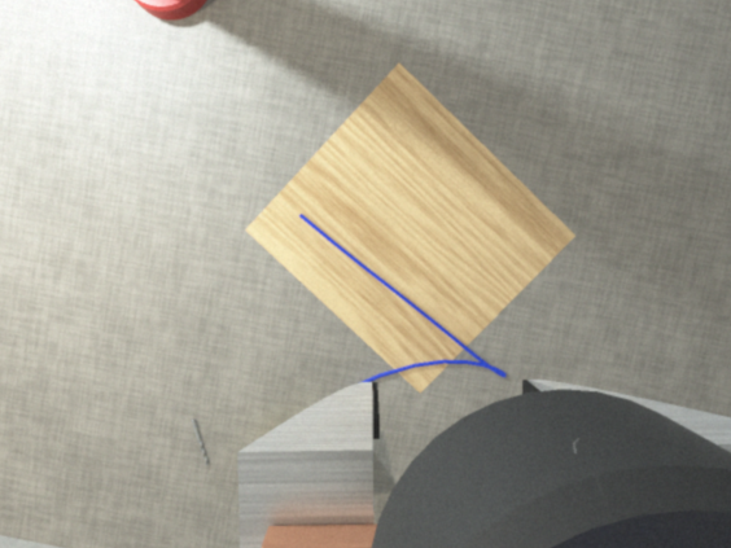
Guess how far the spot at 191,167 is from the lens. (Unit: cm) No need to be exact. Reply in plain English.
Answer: From where the picture was taken, the spot at 191,167 is about 43 cm away.
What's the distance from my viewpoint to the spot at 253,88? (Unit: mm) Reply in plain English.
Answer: The spot at 253,88 appears at a camera distance of 424 mm.
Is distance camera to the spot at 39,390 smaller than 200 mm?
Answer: No.
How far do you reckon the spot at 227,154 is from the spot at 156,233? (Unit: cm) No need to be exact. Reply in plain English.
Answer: Straight-line distance, the spot at 227,154 to the spot at 156,233: 12 cm.
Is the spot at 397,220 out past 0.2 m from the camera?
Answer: Yes.
